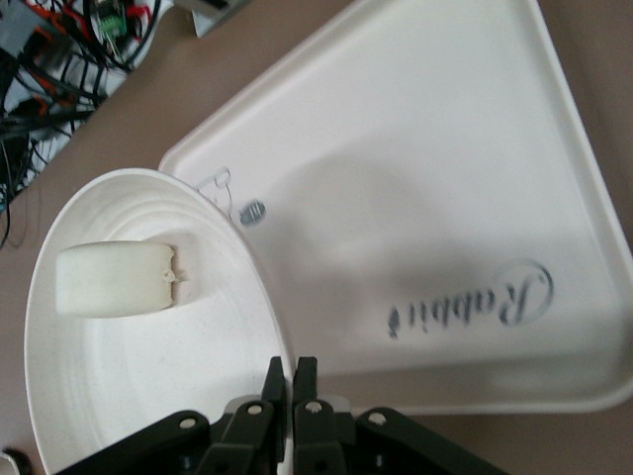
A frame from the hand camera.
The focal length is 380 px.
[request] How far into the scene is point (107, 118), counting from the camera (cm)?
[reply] 42.4 centimeters
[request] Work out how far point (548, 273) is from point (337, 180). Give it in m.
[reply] 0.123 meters
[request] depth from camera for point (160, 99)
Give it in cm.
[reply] 35.4 centimeters
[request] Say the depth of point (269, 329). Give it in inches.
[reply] 6.9 inches
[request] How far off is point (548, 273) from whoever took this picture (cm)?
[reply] 16.8 centimeters
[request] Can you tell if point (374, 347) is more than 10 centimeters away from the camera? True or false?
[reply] true
